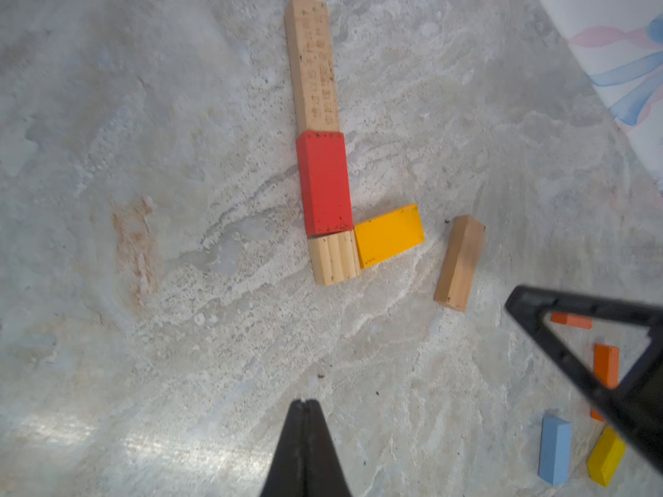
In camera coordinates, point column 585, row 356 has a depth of 0.392 m.
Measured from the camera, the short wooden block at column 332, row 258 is 0.182 m away.
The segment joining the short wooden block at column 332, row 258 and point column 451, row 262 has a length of 0.122 m.
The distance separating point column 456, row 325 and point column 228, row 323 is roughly 0.204 m.
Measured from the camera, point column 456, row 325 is 0.264 m away.
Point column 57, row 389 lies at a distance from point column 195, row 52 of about 0.179 m.
